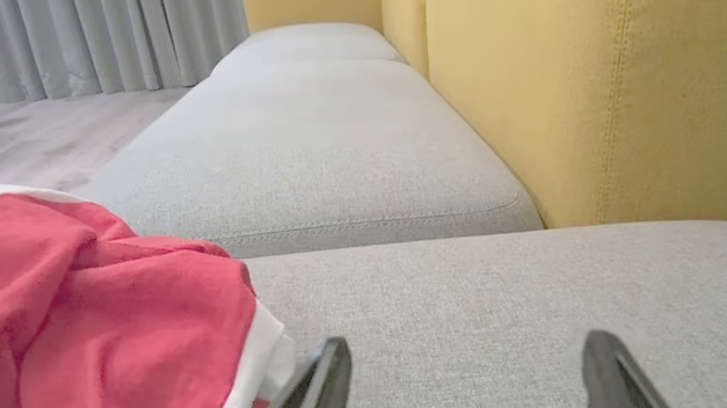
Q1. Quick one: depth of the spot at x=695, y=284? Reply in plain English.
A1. The camera is separated from the spot at x=695, y=284 by 342 millimetres.

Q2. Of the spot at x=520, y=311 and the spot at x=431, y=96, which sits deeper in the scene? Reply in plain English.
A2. Comparing the spot at x=431, y=96 and the spot at x=520, y=311, the more distant object is the spot at x=431, y=96.

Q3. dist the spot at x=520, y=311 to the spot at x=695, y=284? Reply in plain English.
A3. distance from the spot at x=520, y=311 to the spot at x=695, y=284 is roughly 124 millimetres

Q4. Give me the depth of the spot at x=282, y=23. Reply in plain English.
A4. Relative to the camera, the spot at x=282, y=23 sits at a depth of 2818 millimetres.

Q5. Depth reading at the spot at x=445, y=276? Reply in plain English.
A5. The image puts the spot at x=445, y=276 at a depth of 383 millimetres.

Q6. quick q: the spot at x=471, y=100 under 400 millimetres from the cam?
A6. No

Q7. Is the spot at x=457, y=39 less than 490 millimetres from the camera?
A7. No

